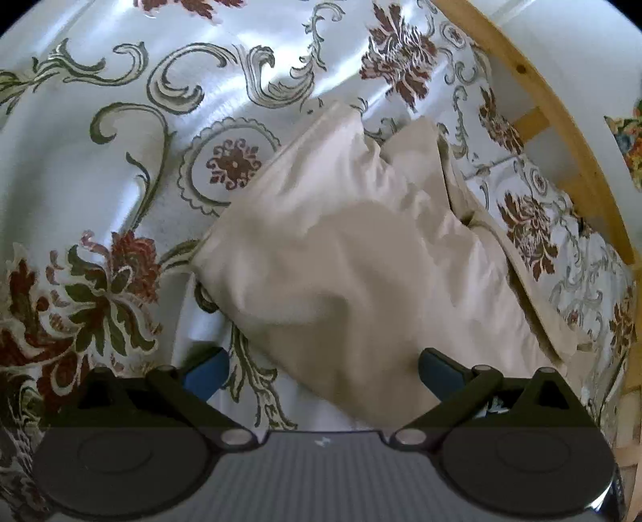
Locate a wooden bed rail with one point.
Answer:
(561, 121)

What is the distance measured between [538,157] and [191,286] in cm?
70.4

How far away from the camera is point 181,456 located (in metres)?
0.05

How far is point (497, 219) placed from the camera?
367mm

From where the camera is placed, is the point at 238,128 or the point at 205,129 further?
the point at 238,128

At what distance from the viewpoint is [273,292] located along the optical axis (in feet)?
0.46

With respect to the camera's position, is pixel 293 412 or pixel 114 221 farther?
pixel 293 412

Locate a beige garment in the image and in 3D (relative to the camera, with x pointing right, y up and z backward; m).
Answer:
(361, 257), at (0.020, 0.011, -0.158)

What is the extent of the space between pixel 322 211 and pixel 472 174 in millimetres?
307

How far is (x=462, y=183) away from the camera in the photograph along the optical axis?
0.32 m

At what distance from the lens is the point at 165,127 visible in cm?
13.0

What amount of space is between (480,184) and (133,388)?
0.43 meters

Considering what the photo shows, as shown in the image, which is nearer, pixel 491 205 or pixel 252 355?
pixel 252 355

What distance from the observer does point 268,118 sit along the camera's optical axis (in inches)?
7.76

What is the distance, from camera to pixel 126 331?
122 millimetres

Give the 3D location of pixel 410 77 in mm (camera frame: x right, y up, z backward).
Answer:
(116, 269, -322)

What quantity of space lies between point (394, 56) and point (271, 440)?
0.40 m

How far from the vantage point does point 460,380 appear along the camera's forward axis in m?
0.10

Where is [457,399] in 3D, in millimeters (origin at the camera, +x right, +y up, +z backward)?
(39, -35, -75)
